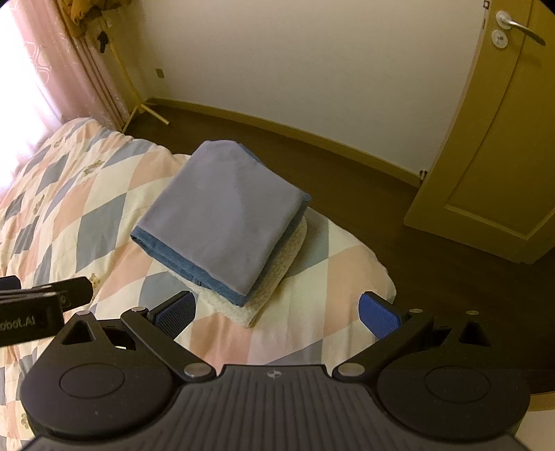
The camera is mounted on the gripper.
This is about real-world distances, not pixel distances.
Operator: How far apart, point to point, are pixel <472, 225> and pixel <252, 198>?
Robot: ~41.5 inches
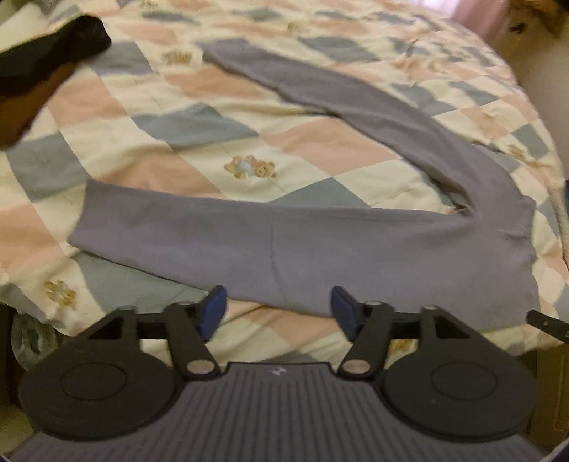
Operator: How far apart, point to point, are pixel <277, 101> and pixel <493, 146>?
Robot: ~23.2 inches
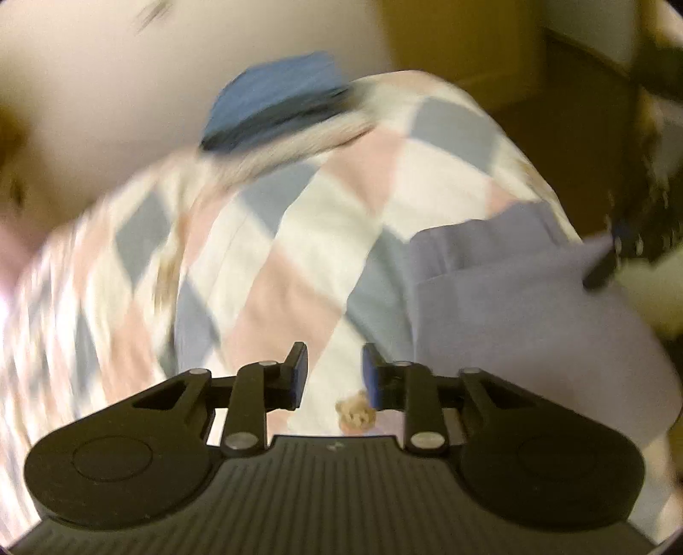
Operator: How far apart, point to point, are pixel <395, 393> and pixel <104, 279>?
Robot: ~21.5 inches
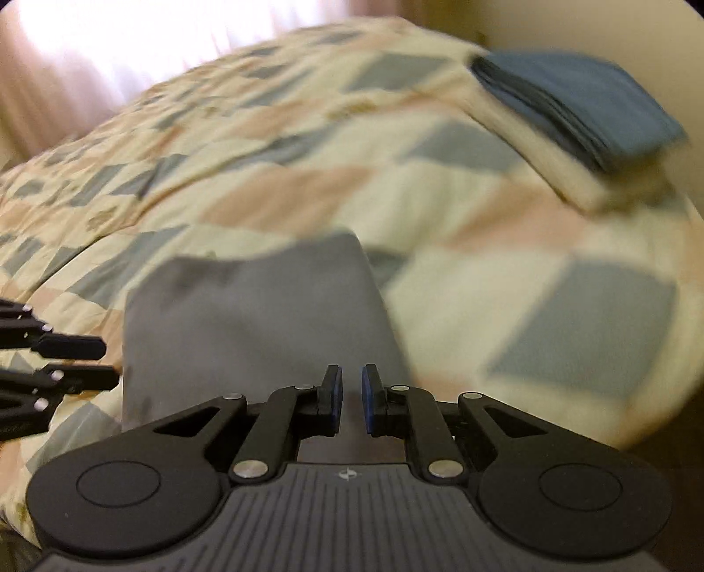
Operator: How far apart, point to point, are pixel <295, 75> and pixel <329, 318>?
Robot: ~24.8 inches
